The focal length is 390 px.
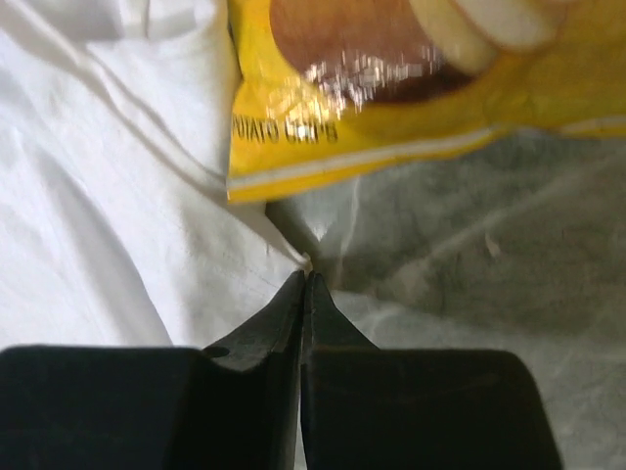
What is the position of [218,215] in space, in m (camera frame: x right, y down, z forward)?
(-0.041, -0.007, 0.155)

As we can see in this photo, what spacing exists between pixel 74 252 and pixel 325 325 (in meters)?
0.157

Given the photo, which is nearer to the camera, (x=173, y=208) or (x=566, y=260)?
(x=566, y=260)

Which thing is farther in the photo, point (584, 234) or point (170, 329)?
point (170, 329)

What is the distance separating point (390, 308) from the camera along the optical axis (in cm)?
14.9

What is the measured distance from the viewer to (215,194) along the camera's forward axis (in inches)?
6.09

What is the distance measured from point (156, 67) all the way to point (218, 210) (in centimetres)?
5.8

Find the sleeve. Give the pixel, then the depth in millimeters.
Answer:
(108,186), 169 millimeters

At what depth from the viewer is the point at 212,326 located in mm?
176

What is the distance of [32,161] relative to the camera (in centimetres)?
17.8

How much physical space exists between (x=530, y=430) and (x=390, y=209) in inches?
4.24

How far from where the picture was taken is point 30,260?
208mm

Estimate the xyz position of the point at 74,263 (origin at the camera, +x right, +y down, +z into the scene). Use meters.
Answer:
(-0.123, 0.016, 0.191)

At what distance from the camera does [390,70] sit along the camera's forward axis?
0.257 ft

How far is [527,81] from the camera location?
7.3 centimetres

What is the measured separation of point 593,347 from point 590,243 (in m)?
0.039

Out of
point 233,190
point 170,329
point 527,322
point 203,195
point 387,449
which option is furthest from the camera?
point 170,329

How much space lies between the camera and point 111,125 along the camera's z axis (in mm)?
158
